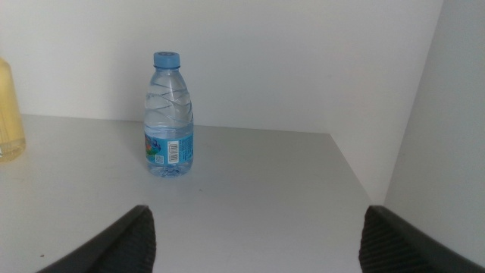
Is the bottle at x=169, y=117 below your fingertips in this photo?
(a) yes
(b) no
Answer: b
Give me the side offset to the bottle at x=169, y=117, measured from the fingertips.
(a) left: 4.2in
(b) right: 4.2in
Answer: a
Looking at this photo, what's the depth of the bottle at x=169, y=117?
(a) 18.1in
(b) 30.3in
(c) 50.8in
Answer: a
